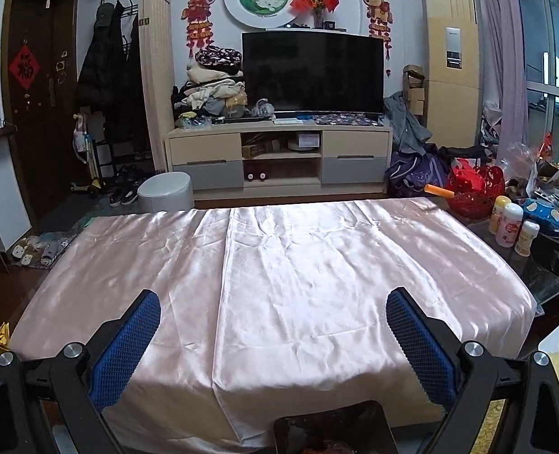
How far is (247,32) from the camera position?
1.75 meters

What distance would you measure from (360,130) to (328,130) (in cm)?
21.3

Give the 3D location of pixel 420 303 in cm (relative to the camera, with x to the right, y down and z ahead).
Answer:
(24.1, 13.2, 42.1)

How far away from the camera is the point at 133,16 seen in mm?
1522

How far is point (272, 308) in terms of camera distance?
0.44m

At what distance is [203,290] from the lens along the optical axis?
47.1cm

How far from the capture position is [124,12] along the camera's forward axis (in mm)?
1491

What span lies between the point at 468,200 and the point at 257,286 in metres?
0.60

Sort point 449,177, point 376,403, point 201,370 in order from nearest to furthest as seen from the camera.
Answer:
point 201,370 → point 376,403 → point 449,177

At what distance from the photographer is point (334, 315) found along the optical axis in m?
0.42

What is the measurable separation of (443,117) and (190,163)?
73.60 inches

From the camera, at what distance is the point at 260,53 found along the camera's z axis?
1.72m

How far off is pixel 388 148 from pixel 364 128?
0.23 meters

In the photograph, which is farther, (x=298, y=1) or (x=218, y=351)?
(x=298, y=1)

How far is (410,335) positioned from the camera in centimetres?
8.7

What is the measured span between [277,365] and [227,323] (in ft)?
0.35

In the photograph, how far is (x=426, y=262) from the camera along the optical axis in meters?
0.52

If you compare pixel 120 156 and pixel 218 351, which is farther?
pixel 120 156

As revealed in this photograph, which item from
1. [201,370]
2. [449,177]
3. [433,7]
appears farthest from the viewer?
[433,7]

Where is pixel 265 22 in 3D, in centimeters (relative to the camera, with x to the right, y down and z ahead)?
(-10.1, -156.3, 171.5)

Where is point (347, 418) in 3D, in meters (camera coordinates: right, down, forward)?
(0.138, 0.391, 0.456)

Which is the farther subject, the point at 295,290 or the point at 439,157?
the point at 439,157

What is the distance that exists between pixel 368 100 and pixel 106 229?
1986 mm
